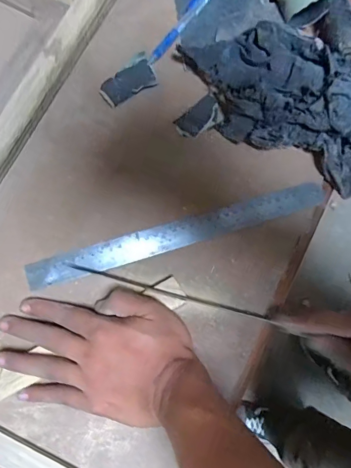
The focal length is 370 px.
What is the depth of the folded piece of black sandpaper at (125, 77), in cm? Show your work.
Edge pixels: (101, 96), (152, 66)
Actual size ≈ 6.6 cm
Size in pixels = √((152 - 101)² + (96 - 66)²) = 59 px
Distance = focal length · actual size / size in pixels = 370 · 6.6 / 59 = 41.4 cm
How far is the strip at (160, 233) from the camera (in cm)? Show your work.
Edge pixels: (26, 279), (322, 191)
Actual size ≈ 32.9 cm
Size in pixels = √((322 - 26)² + (279 - 191)²) = 309 px
Distance = focal length · actual size / size in pixels = 370 · 32.9 / 309 = 39.4 cm
